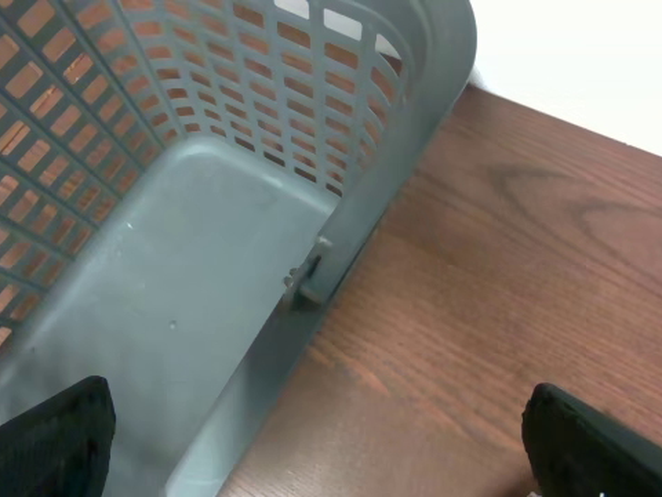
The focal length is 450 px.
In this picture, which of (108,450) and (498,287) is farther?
(498,287)

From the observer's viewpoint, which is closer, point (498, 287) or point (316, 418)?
point (316, 418)

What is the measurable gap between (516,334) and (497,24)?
0.30 metres

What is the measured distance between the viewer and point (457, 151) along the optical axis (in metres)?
0.49

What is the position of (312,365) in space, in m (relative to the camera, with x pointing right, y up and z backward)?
(-0.017, -0.109, -0.418)

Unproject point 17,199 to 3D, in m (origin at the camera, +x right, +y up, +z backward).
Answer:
(-0.242, 0.038, -0.339)

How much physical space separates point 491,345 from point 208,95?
34.6cm

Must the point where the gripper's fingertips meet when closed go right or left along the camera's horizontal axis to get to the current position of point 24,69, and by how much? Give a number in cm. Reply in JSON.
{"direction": "left", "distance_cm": 20.8}

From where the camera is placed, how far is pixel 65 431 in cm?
7.7

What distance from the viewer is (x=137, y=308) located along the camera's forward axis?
1.394 ft

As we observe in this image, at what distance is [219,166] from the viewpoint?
0.46 metres

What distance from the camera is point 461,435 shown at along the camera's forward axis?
393 millimetres

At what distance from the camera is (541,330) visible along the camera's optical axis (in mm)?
421

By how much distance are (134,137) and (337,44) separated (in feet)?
0.79

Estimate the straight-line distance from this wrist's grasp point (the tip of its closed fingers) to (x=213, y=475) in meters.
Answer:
0.07

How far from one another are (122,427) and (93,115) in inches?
10.65

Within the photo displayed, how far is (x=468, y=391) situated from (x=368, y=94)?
27.6cm

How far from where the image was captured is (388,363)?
0.42m

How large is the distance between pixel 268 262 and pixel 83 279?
0.18m

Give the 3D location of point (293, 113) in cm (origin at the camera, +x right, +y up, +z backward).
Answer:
(-3.0, 10.6, -35.2)

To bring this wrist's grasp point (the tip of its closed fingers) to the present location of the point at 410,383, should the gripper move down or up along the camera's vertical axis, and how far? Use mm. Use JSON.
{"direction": "down", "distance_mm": 89}

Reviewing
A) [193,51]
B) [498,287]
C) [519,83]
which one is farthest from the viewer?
[519,83]

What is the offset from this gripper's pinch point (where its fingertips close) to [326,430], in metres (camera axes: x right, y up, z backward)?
(-0.002, -0.128, -0.303)

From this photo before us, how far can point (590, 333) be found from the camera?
1.372 ft

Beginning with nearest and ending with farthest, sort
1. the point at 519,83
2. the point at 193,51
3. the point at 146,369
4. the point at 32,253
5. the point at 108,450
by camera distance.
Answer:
the point at 108,450, the point at 193,51, the point at 32,253, the point at 146,369, the point at 519,83

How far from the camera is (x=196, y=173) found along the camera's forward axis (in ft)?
1.51
